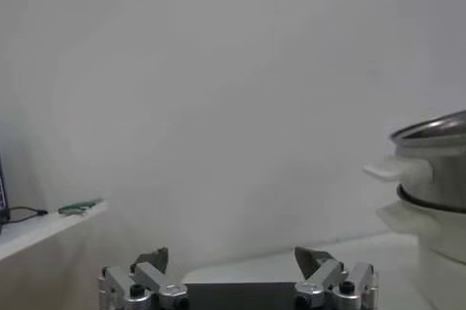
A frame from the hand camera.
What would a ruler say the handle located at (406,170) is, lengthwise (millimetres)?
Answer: 77 millimetres.
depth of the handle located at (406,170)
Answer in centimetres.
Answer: 32.1 centimetres.
